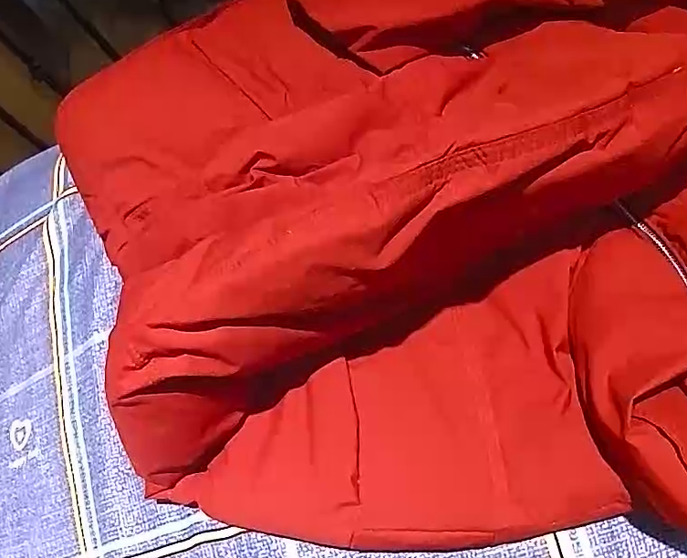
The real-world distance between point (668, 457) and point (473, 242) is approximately 0.135 metres.
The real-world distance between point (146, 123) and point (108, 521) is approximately 0.294 metres.
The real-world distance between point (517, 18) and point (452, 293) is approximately 0.218 metres.
